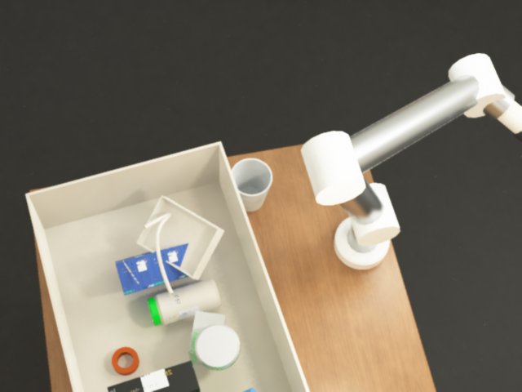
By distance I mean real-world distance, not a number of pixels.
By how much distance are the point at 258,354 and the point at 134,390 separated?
0.33 m

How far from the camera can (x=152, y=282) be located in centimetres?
173.2

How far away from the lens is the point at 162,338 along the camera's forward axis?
1776mm

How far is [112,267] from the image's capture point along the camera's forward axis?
1838 mm

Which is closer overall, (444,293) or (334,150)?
(334,150)

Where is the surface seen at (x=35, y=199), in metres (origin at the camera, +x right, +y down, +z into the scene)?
(-0.447, 0.007, 1.742)

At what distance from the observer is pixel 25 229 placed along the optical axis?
2659 millimetres

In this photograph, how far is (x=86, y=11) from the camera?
3018 millimetres

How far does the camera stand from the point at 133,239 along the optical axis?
1867mm

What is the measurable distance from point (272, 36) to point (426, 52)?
53.0 centimetres

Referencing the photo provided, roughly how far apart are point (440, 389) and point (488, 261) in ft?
1.42

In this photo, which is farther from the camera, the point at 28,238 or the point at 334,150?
the point at 28,238

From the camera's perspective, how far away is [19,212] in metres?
2.68

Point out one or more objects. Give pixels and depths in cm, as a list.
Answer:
- box [150,269]: 173.2 cm
- cup [252,182]: 191.7 cm

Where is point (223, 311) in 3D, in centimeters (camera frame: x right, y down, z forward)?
(-7.8, 23.7, 180.6)

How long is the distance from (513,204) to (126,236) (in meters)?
1.40

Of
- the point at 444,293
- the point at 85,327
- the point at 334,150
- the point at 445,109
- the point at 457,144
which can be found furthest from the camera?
the point at 457,144

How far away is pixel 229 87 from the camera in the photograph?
2907mm
